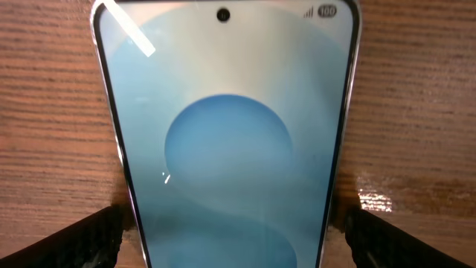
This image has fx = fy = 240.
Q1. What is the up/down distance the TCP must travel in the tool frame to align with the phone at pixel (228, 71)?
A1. That's 5.8cm up, gripper frame.

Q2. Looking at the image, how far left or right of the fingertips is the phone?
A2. Approximately 0.2cm left.

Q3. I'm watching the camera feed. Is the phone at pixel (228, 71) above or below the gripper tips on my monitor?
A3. In the photo, the phone at pixel (228, 71) is above the gripper tips.

